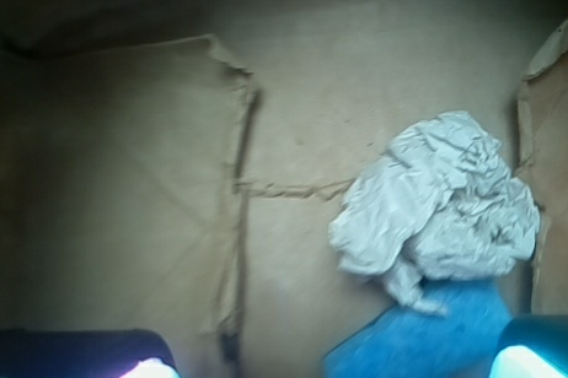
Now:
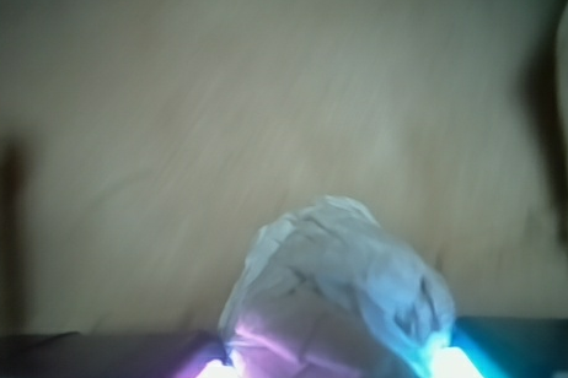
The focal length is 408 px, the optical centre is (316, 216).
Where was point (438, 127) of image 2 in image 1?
[466, 107]
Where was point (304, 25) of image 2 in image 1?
[406, 42]
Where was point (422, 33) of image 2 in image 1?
[469, 56]
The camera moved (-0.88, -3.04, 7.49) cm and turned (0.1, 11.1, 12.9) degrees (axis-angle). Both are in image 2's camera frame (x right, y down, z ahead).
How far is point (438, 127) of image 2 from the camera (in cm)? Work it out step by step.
In image 1: (466, 107)
Lens distortion: small
With the camera's turn undone = (466, 107) rotated by (-0.1, -11.1, -12.9) degrees = (356, 92)
Disparity in x = 356 - 438 = -82 px
Pixels from centre = 356 - 316 = 40 px
Depth = (focal length * move right - pixels from centre * move ahead) / disparity = (408 * (-0.88) - 40 * 7.49) / (-82) = (-359.04 - 299.6) / (-82) = -658.64 / (-82) = 8.0 cm
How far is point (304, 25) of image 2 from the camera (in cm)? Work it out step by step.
In image 1: (406, 42)
Lens distortion: small
With the camera's turn undone = (406, 42) rotated by (-0.1, -11.1, -12.9) degrees = (286, 39)
Disparity in x = 286 - 304 = -18 px
Pixels from centre = 286 - 316 = -30 px
Depth = (focal length * move right - pixels from centre * move ahead) / disparity = (408 * (-0.88) - (-30) * 7.49) / (-18) = (-359.04 - (-224.7)) / (-18) = -134.34 / (-18) = 7.5 cm
